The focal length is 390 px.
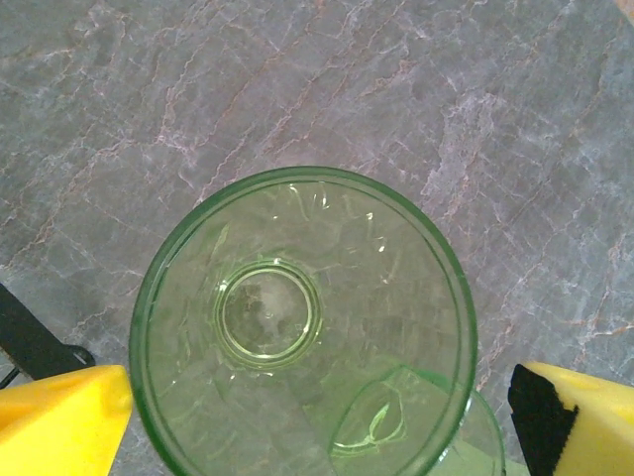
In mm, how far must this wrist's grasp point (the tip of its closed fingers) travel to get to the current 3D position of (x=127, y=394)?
49

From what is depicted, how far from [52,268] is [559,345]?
0.32 meters

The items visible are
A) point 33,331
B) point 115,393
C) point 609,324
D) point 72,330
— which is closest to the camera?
point 115,393

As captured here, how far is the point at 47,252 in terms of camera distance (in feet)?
0.68

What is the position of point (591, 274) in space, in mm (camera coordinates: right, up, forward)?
(198, -25, 273)

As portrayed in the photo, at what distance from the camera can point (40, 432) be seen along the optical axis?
0.07 meters

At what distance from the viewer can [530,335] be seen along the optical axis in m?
0.26

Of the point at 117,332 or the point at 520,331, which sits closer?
the point at 117,332

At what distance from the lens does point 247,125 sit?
239 millimetres

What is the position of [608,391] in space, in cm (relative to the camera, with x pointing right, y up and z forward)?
(5.7, -2.9, 7.4)

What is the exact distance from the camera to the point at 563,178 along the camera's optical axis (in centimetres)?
28.0

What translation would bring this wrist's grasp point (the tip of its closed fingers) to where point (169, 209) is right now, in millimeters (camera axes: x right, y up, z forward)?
(-83, 51, 129)

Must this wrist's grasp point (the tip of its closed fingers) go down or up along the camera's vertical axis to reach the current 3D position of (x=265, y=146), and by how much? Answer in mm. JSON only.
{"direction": "up", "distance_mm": 92}

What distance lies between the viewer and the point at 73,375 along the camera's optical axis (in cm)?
8.5

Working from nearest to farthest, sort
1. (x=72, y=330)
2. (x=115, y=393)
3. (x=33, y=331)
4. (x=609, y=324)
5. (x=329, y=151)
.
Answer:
1. (x=115, y=393)
2. (x=33, y=331)
3. (x=72, y=330)
4. (x=329, y=151)
5. (x=609, y=324)

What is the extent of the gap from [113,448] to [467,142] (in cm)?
26.2

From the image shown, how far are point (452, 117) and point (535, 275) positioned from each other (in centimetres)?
12.2

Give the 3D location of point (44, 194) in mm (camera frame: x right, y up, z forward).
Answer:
(-146, 24, 211)

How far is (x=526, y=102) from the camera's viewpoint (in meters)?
0.28

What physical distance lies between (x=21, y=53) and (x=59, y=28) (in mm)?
26

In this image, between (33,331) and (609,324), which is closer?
(33,331)

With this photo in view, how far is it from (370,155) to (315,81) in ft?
0.20

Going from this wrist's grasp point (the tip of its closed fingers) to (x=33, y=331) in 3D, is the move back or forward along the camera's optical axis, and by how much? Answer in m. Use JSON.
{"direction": "forward", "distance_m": 0.072}

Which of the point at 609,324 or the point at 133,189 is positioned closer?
the point at 133,189

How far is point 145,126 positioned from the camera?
0.744ft

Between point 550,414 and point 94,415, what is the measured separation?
0.10 meters

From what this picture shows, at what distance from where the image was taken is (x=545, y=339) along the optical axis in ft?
0.85
